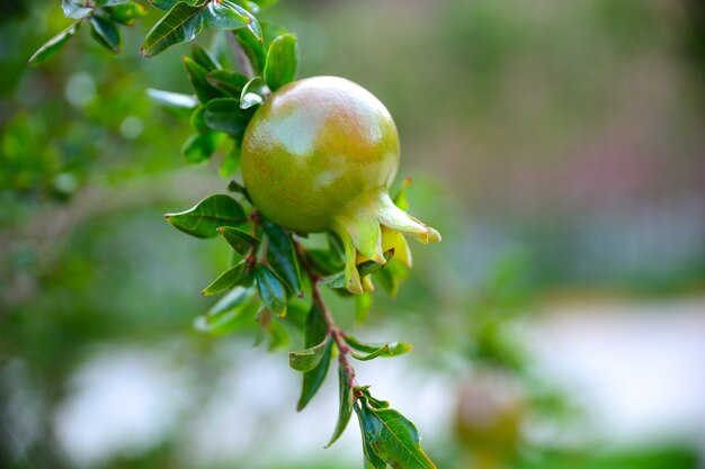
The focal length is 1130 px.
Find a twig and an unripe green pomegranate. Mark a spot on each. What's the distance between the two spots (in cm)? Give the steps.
Twig: pixel (328, 316), depth ≈ 45.0 cm
Unripe green pomegranate: pixel (330, 169), depth ≈ 41.1 cm
Gap in the image plane ≈ 5.6 cm
Depth gap = 45.0 - 41.1 = 3.9 cm
Straight-line distance = √(gap in the image plane² + depth gap²) = √(5.6² + 3.9²) = 6.8 cm
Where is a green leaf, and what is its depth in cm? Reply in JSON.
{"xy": [310, 341], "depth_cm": 45.4}
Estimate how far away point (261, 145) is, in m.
0.421
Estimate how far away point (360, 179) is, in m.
0.416
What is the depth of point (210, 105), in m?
0.438
